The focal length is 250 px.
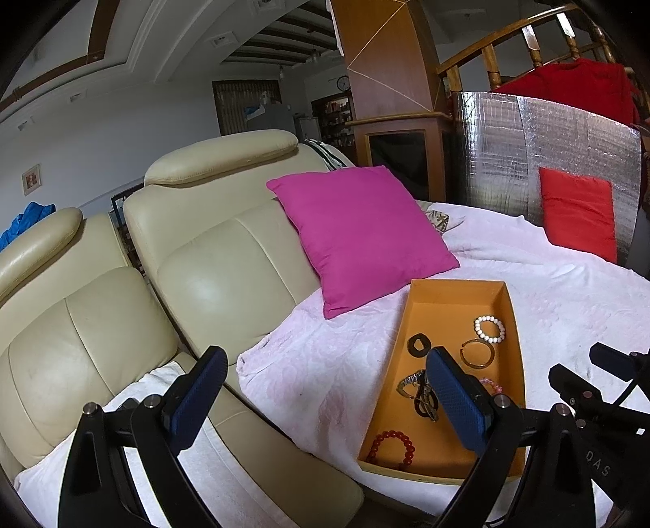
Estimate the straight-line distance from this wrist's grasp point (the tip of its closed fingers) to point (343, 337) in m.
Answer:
0.367

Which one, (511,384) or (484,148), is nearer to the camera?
(511,384)

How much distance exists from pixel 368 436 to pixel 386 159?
3.639ft

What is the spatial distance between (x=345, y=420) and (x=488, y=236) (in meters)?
0.680

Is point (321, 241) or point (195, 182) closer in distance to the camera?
point (321, 241)

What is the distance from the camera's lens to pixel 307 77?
399.1cm

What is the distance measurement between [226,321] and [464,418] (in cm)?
50.7

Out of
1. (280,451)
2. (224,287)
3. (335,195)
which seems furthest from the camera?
(335,195)

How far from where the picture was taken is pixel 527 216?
878mm

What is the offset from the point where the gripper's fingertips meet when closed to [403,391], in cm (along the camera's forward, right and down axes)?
(21.3, 12.1, 13.9)

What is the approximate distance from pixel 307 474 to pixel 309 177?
63.2 cm

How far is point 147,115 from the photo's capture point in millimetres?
2553

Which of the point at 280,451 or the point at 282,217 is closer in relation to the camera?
the point at 280,451

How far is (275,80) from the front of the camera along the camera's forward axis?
3942 mm

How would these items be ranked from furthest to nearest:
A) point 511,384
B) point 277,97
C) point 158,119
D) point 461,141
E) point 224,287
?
point 277,97 > point 158,119 > point 461,141 > point 224,287 > point 511,384

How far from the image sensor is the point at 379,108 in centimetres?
90.6

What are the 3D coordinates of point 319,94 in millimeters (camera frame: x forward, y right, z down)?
(4137, -107, -3827)

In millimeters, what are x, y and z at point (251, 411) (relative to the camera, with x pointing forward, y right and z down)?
(409, -139, 250)

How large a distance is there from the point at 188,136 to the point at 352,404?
452.5 cm

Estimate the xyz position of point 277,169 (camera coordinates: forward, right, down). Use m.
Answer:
(0.760, -0.156, -0.364)

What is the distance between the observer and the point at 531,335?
13.78 inches

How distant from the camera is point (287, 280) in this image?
1.877ft

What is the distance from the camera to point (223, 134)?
3680 millimetres

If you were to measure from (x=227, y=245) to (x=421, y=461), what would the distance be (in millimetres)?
556

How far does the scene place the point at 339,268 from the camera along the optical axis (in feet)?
1.739

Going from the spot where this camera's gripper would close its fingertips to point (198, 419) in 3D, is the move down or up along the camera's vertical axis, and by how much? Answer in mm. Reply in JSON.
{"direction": "down", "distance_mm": 19}

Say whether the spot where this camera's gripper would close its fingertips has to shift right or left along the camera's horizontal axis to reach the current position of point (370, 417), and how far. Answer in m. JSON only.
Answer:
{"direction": "right", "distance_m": 0.068}
